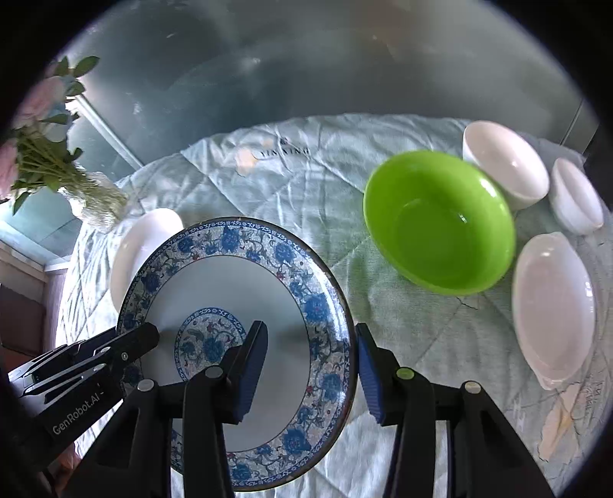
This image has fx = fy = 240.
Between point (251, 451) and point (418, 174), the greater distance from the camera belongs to point (418, 174).
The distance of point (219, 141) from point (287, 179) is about 14.8 cm.
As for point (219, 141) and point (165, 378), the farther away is point (219, 141).
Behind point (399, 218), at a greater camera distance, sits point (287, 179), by 5.7 cm.
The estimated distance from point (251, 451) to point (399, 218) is 21.5 cm.
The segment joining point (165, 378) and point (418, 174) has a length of 26.6 cm.
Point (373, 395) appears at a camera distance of 7.3 cm.
